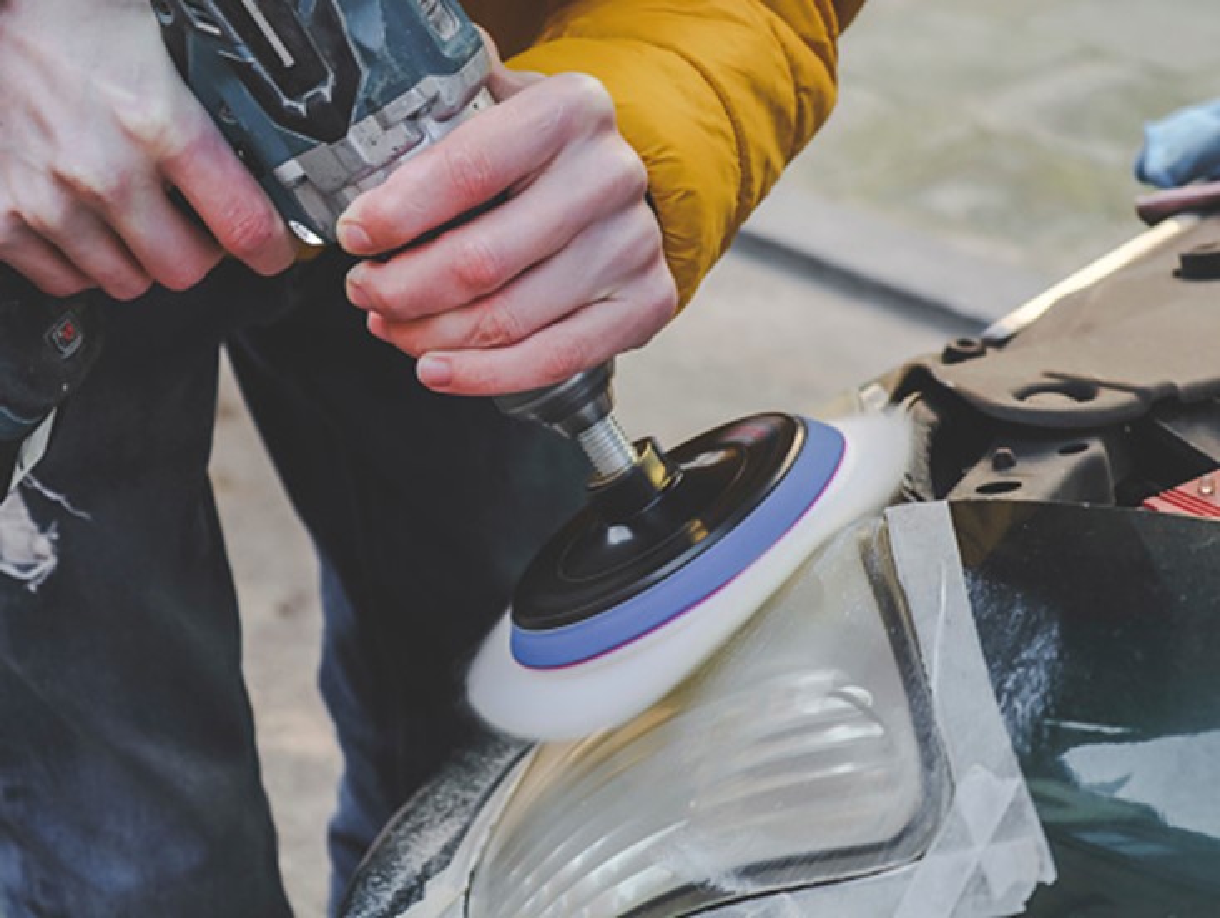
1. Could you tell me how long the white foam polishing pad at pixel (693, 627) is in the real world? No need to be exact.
I'd say 15 cm.
